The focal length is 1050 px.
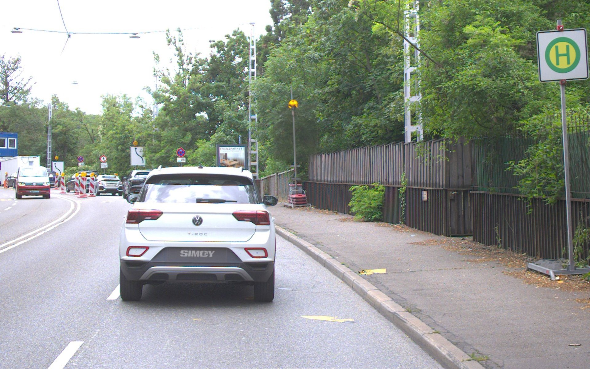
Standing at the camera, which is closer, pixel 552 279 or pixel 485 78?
pixel 552 279

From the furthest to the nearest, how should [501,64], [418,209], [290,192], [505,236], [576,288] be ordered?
[290,192] → [418,209] → [505,236] → [501,64] → [576,288]

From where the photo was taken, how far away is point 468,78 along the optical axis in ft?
51.9

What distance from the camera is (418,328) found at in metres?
9.82

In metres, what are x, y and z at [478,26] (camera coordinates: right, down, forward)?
(2.97, -2.45, 16.87)

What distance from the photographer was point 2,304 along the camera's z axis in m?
11.9

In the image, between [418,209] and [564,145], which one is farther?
[418,209]

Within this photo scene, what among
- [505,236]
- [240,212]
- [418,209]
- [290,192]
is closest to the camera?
[240,212]

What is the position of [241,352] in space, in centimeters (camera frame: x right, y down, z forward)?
(-44, 145, 897)

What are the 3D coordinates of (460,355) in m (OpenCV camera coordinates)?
(1.31, 1.37, 8.28)

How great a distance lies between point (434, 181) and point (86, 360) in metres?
14.9

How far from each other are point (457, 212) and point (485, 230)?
233 centimetres

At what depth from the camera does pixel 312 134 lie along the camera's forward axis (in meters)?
38.4

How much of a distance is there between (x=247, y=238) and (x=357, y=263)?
5.34 metres

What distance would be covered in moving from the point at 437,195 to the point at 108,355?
1375cm

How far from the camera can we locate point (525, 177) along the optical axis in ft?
45.6

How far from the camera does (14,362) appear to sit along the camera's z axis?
827cm

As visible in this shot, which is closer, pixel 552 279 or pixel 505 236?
pixel 552 279

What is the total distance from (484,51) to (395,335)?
296 inches

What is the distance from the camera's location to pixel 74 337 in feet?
31.5

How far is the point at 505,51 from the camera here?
1485 centimetres

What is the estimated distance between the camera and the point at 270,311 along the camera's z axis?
11485 millimetres

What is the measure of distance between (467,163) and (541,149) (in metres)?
5.80
